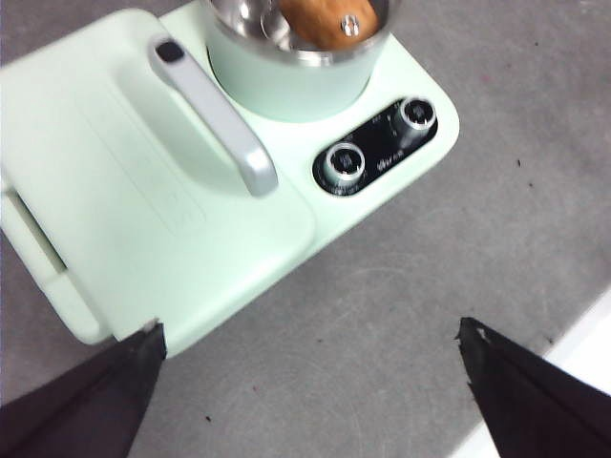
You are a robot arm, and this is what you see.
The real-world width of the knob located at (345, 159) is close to 1.3 in.
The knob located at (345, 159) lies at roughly 14.1 in from the camera.
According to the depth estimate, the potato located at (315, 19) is 13.1 in from the camera.
